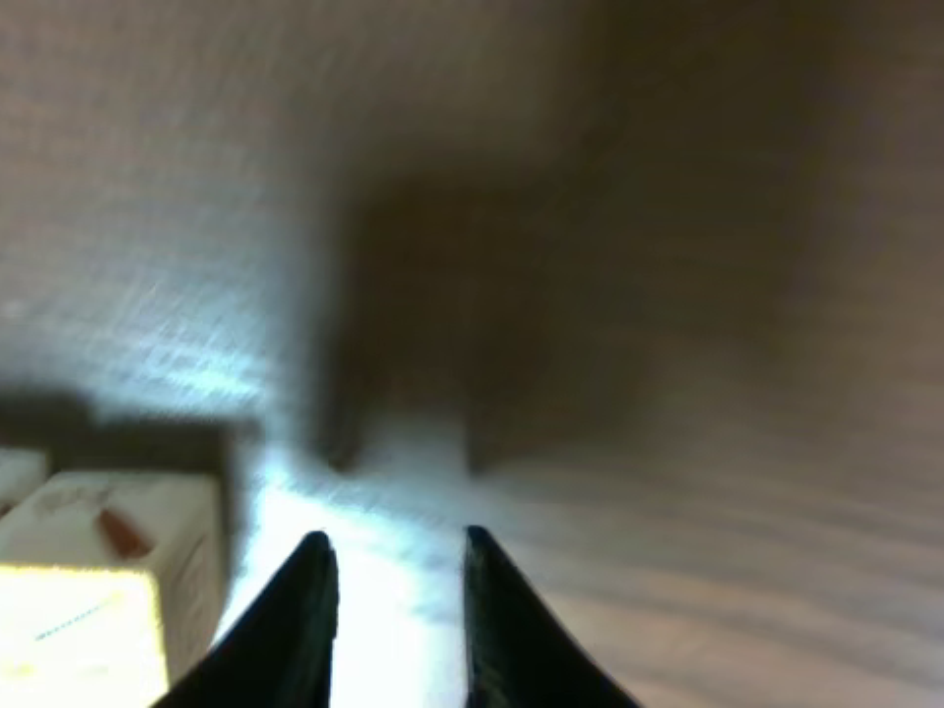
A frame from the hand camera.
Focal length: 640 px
### Side of the yellow block at [58, 614] with respect to the end effector: left or right?
left

